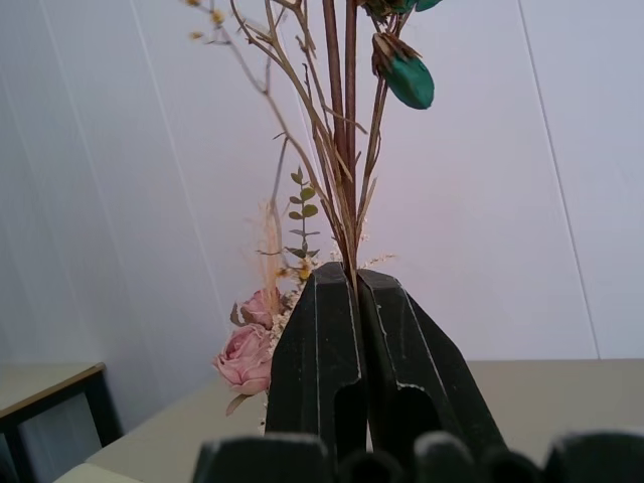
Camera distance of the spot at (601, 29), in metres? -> It's about 0.476 metres away.
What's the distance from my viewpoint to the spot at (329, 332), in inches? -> About 2.6 inches.
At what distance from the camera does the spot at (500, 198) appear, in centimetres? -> About 57.2 centimetres from the camera.
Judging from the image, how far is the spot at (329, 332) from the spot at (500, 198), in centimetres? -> Just about 57.5 centimetres.
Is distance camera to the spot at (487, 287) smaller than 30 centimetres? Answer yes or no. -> no
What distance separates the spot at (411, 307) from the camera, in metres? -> 0.074 metres, roughly.
